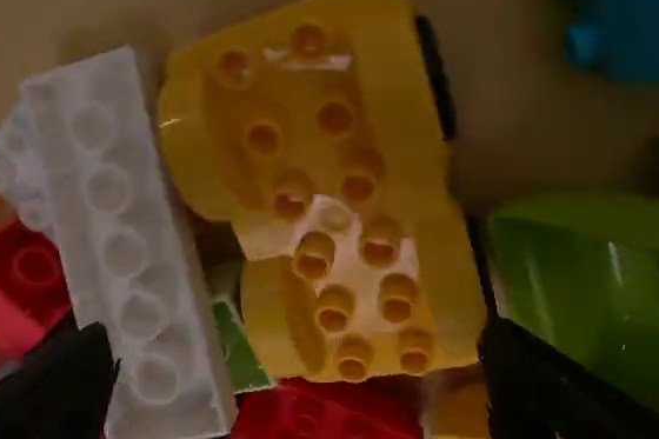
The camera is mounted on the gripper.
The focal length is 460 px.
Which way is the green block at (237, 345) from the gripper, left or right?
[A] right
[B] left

B

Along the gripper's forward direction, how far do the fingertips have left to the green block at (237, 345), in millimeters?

16 mm.

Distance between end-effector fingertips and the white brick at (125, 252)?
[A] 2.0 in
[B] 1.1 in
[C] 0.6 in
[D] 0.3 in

A

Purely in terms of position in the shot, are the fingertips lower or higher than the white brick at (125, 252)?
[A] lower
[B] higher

A

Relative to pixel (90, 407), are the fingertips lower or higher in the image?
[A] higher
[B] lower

A

